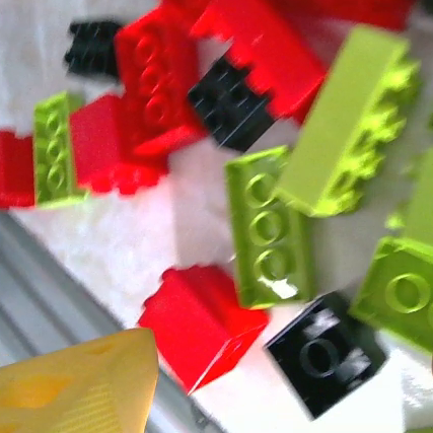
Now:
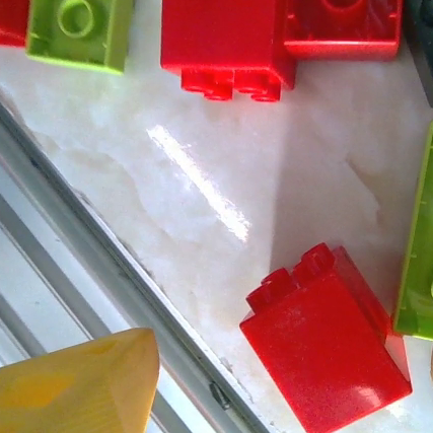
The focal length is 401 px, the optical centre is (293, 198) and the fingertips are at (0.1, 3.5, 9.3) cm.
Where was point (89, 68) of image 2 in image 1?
[70, 202]
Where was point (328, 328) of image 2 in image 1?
[178, 309]
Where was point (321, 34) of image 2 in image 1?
[156, 137]
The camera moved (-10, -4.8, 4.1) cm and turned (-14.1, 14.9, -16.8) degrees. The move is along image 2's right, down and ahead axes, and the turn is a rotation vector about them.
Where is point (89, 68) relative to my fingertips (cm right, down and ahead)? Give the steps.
Same point in image 1: (70, 202)
Lens distortion: small
Corrected for the turn = (70, 202) rotated by (14.1, -14.9, 16.8) degrees = (-84, -10)
Shift in x = -84 − 89 = -173 px
Pixels from centre = -84 − 293 = -377 px
Depth = (focal length × move right − pixels from centre × move ahead) ÷ shift = (401 × (-10) − (-377) × 4.1) ÷ (-173) = (-4010 − (-1545.7)) ÷ (-173) = -2464.3 ÷ (-173) = 14.2 cm
Right of the camera = (x − centre x) × depth ÷ focal length = (89 − 293) × 14.2 ÷ 401 = -7.2 cm
Down from the camera = (y − centre y) × depth ÷ focal length = (68 − 198) × 14.2 ÷ 401 = -4.6 cm
From the fingertips = (right, down, depth) − fingertips = (-7.2, -4.6, 14.2) − (0.1, 3.5, 9.3) = (-7.3, -8.1, 4.9) cm
Is that point where the fingertips would close? no
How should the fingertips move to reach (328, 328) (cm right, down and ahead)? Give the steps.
Same point in image 1: (178, 309)
Lens distortion: small
Corrected for the turn = (178, 309) rotated by (14.1, -14.9, 16.8) degrees = (43, 158)
Shift in x = 43 − 328 = -285 px
Pixels from centre = 43 − 293 = -250 px
Depth = (focal length × move right − pixels from centre × move ahead) ÷ shift = (401 × (-10) − (-250) × 4.1) ÷ (-285) = (-4010 − (-1025)) ÷ (-285) = -2985 ÷ (-285) = 10.5 cm
Right of the camera = (x − centre x) × depth ÷ focal length = (328 − 293) × 10.5 ÷ 401 = 0.9 cm
Down from the camera = (y − centre y) × depth ÷ focal length = (328 − 198) × 10.5 ÷ 401 = 3.4 cm
From the fingertips = (right, down, depth) − fingertips = (0.9, 3.4, 10.5) − (0.1, 3.5, 9.3) = (0.8, -0.1, 1.2) cm
Is that point where the fingertips would close? maybe
